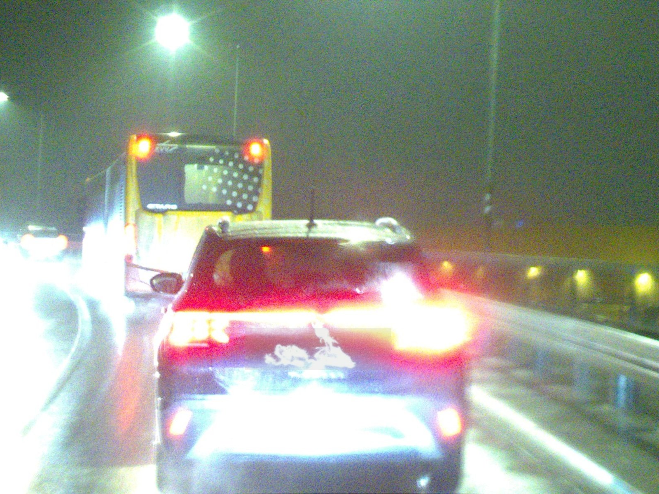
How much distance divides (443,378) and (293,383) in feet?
2.39

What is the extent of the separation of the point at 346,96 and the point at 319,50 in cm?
31

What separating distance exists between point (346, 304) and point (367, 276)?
0.17m

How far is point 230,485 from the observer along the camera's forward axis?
6.72m

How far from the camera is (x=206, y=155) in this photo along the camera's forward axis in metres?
23.4

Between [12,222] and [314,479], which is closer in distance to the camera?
[314,479]

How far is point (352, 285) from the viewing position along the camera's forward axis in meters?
6.89

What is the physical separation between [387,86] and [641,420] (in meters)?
4.68

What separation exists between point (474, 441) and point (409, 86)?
69.3 inches

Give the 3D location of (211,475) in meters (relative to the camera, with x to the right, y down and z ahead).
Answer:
(-0.57, 1.09, 6.78)

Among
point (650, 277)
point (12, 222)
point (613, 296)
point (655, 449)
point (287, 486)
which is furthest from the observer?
point (12, 222)

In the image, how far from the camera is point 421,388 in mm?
6859

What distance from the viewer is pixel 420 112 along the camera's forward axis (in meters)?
6.85

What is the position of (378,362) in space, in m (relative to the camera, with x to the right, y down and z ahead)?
(0.24, 0.55, 6.85)

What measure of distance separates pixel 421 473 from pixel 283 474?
0.67 metres

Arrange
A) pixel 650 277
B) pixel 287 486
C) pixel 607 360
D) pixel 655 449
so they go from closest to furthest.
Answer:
1. pixel 287 486
2. pixel 655 449
3. pixel 607 360
4. pixel 650 277

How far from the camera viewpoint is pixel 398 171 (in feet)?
22.7

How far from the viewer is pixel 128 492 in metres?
8.20

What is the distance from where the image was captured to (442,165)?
685 cm

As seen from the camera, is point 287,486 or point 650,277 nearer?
point 287,486

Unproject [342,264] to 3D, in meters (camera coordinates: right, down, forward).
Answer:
(0.07, 0.08, 6.95)

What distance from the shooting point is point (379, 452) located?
6790mm
